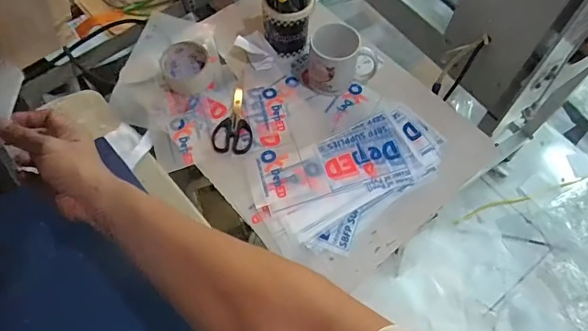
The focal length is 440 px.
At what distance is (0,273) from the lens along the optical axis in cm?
51.0

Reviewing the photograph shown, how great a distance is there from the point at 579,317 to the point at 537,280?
0.467 ft

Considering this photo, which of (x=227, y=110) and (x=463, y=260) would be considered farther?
(x=463, y=260)

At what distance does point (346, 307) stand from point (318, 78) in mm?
486

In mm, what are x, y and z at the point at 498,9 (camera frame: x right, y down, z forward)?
(328, -249, 711)

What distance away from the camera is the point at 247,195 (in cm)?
67.7

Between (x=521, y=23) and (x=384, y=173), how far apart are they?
31.7cm

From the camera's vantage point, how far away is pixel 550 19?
65.6cm

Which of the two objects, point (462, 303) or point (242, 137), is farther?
point (462, 303)

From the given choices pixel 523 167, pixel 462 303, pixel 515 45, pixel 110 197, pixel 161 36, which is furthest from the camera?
pixel 523 167

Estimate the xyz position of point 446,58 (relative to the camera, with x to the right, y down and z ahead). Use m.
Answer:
(0.299, -0.208, 0.868)

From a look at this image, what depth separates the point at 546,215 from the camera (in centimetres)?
145.1

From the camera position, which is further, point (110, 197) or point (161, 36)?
point (161, 36)

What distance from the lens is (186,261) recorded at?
362 millimetres

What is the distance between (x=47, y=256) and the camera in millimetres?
515

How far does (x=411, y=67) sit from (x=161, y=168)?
811 mm

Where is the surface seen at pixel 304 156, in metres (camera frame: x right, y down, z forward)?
(0.017, -0.015, 0.701)

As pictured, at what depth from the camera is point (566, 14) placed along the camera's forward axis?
644mm

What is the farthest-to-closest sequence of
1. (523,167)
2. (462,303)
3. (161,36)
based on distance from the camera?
(523,167)
(462,303)
(161,36)

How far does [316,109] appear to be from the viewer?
2.476 feet

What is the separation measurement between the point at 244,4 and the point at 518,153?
1.126 meters

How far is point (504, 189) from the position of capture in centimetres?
150.0

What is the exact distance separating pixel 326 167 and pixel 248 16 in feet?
1.138
